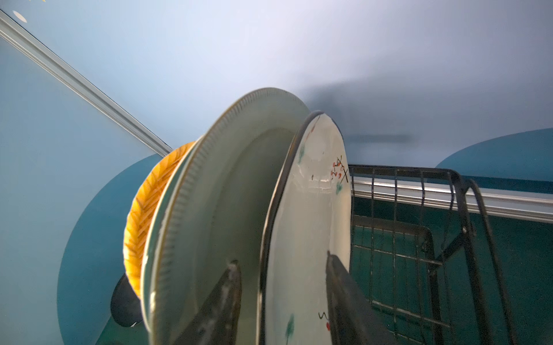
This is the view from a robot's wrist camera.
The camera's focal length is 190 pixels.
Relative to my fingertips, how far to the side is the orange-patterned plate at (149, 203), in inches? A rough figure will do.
left 4 in
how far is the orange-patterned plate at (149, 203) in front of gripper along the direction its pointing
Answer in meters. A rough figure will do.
0.07 m
